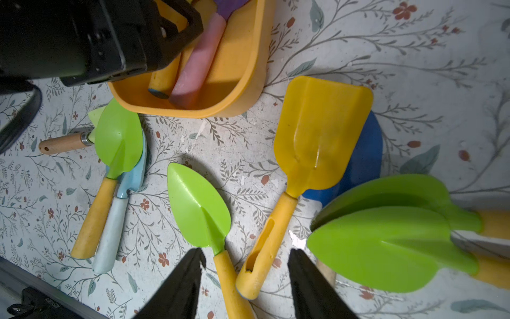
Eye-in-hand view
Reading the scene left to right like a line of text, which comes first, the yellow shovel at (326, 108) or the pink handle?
the pink handle

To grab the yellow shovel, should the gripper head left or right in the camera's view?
right

